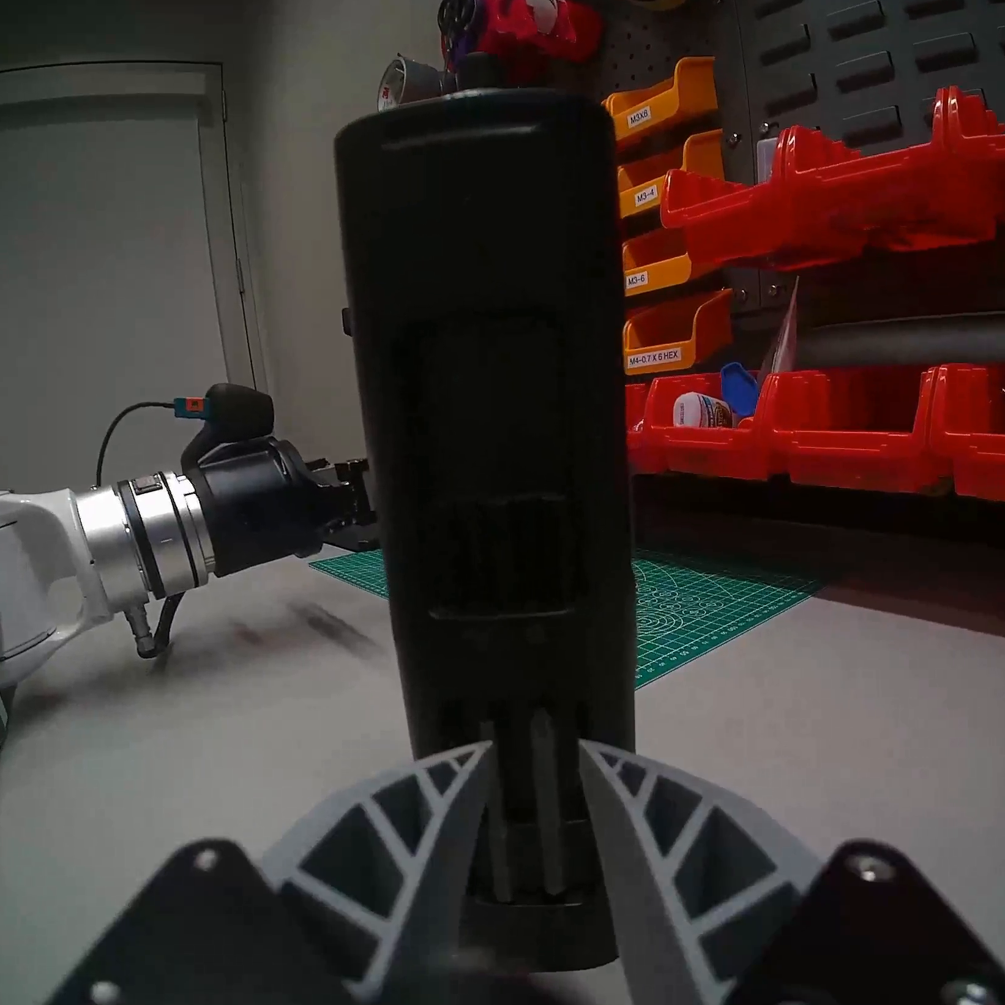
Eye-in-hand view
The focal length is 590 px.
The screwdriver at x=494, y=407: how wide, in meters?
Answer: That'd be about 0.05 meters.
